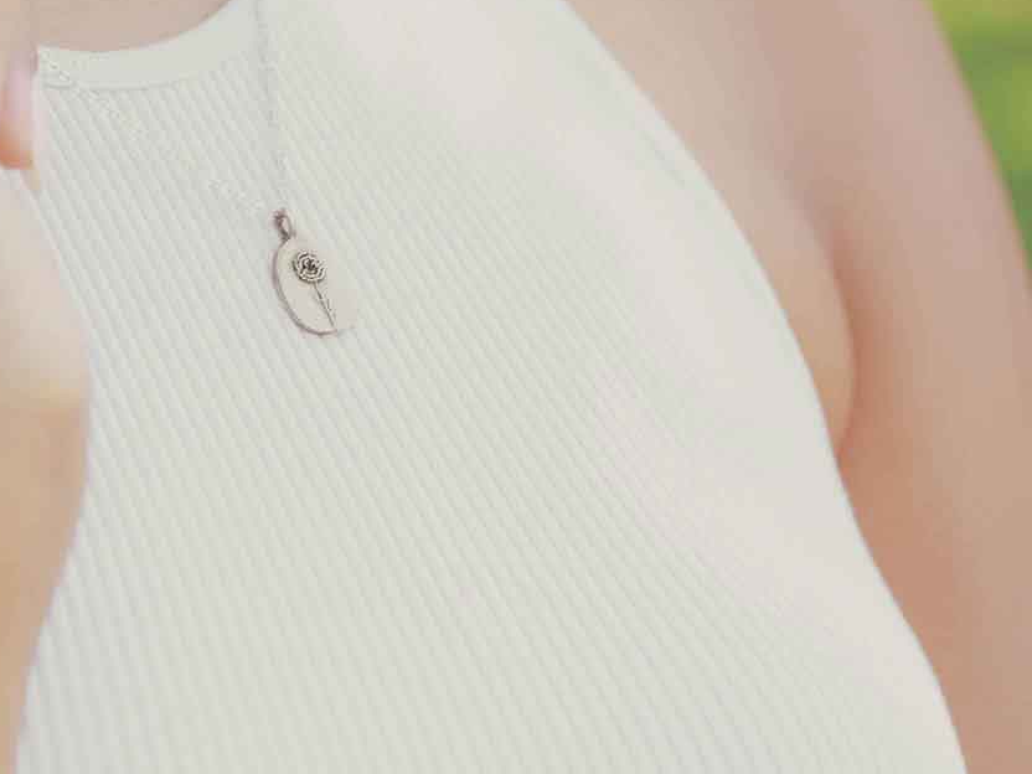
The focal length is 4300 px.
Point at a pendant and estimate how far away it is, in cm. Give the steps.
Location: (304, 283)
Endpoints: (273, 212), (326, 334)
Apparent size = √((326 − 273)² + (334 − 212)²) = 133 px
Physical size ≈ 2.1 cm
Distance = focal length × physical size / apparent size = 4300 × 2.1 / 133 = 67.9 cm
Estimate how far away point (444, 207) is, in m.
0.71
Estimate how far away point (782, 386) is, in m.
0.73
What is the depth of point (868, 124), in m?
0.79
